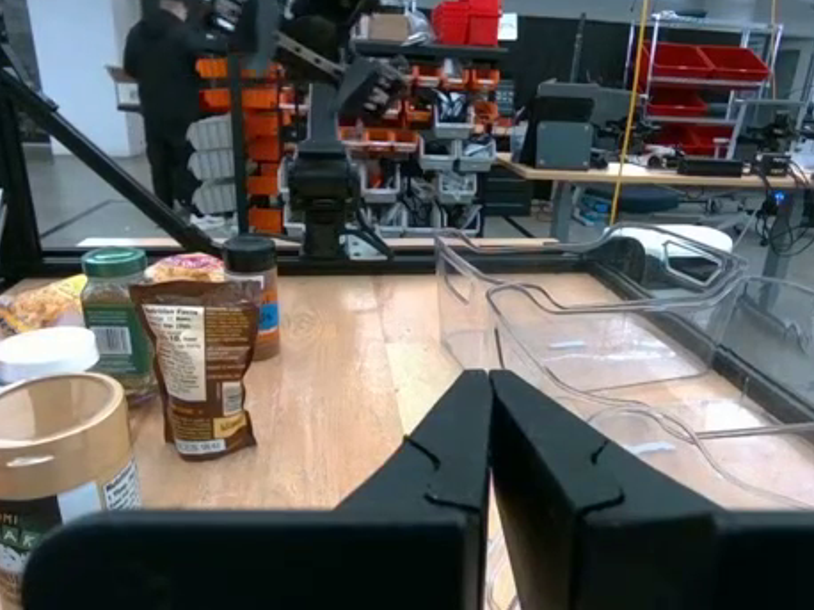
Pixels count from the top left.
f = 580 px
Comparing the spice jar at pixel (112, 264) and the white lid at pixel (54, 351), the object at the greater distance from the gripper's fingertips is the spice jar.
From the camera's view, the brown snack pouch at pixel (199, 315) is located, with respect to the hand, on the left.
